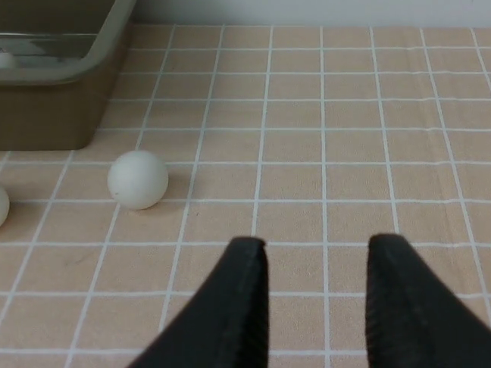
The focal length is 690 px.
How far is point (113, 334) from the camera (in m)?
0.403
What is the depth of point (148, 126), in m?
0.557
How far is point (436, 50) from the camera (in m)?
0.644
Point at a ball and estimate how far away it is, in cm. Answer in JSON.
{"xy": [137, 172], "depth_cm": 46.2}
